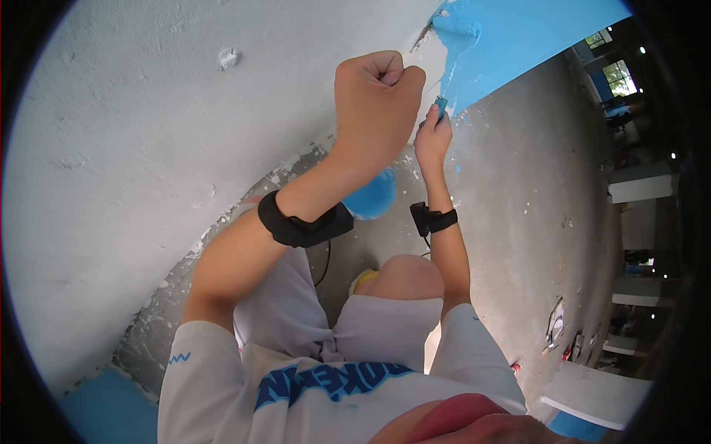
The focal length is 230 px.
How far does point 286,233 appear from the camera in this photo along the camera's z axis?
0.20 m

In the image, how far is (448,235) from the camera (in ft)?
1.28

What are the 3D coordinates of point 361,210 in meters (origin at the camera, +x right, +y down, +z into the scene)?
(0.028, -0.014, 0.605)

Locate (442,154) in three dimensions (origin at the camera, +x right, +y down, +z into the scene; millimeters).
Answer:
(166, -111, 376)

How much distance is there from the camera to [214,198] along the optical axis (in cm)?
41.9

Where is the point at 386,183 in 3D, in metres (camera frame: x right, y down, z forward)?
(0.098, -0.090, 0.622)

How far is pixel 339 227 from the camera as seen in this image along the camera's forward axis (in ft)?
0.80

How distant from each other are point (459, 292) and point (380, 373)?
0.21m

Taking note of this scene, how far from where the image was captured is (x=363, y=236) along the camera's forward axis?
0.73 meters

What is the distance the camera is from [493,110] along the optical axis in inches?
38.60

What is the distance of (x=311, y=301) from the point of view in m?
0.33

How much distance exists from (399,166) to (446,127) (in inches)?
15.83

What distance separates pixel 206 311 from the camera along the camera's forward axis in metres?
0.21

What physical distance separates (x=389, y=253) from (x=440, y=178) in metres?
0.41

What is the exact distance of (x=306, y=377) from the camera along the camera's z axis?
0.23 metres
